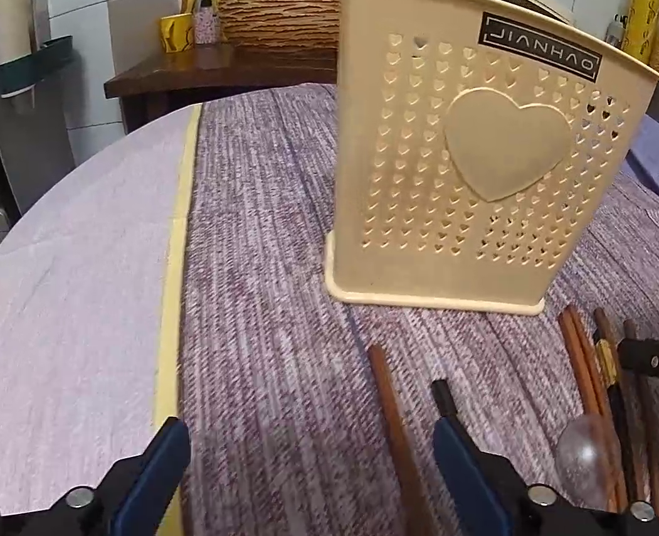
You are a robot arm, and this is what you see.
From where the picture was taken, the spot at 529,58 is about 113 mm away.
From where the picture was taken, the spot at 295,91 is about 463 mm away.
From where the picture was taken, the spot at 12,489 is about 103 mm away.
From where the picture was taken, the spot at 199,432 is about 140 mm away.
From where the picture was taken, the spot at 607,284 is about 234 mm away.
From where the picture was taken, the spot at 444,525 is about 118 mm away.
